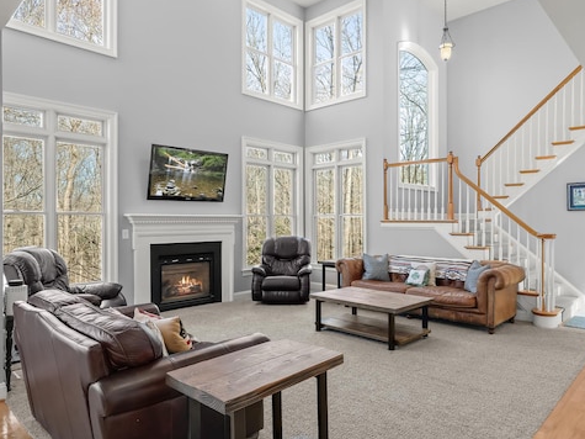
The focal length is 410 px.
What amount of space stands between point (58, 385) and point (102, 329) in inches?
21.4

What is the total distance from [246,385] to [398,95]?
6701 mm

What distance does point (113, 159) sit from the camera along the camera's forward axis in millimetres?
5730

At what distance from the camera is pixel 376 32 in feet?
23.5

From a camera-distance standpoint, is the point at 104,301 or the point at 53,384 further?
the point at 104,301

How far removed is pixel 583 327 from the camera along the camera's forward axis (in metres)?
4.88

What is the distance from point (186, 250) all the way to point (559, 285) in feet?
18.8

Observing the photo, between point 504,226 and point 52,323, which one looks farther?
point 504,226

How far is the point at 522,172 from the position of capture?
21.0 feet

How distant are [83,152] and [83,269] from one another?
60.9 inches

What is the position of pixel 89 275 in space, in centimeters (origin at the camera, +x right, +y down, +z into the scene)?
(-269, 75, 568)

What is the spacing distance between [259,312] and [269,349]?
13.1 feet

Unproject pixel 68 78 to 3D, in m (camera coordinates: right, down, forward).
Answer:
(-2.80, -1.77, 5.40)

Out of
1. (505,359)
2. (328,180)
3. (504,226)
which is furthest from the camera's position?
(328,180)

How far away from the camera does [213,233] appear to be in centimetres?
677

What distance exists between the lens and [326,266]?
756cm

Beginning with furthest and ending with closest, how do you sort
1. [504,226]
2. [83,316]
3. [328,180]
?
[328,180], [504,226], [83,316]

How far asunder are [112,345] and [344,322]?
137 inches

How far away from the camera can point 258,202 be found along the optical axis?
7.65m

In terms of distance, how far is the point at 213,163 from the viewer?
6752mm

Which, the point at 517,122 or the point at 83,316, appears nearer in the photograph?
the point at 83,316

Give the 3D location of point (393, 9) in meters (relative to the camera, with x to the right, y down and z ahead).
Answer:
(1.82, -3.75, 7.28)

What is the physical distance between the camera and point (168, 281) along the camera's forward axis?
20.8 ft
